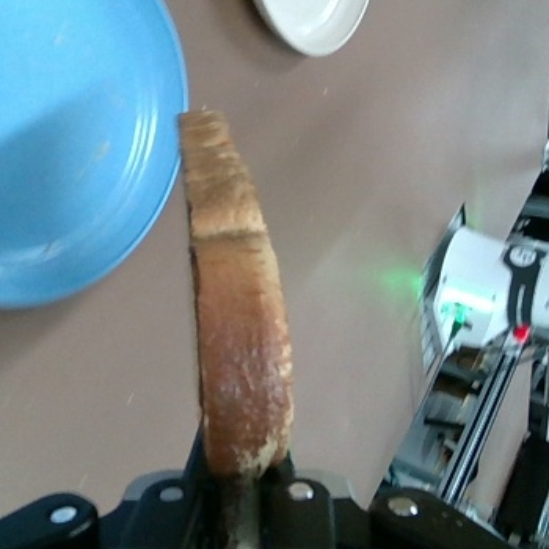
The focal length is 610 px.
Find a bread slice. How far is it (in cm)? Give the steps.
Pixel: (243, 349)
Edge pixels: (195, 297), (281, 291)
Size in the image = √((281 - 195)² + (297 - 291)²) = 86 px
Real size ≈ 1.6 cm
Depth = focal length × real size / size in the image = 610 × 1.6 / 86 = 11.3 cm
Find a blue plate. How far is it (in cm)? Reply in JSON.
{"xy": [7, 79], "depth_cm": 31.5}
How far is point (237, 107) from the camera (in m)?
0.489
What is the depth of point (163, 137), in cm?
39.4
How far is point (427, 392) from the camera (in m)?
1.077
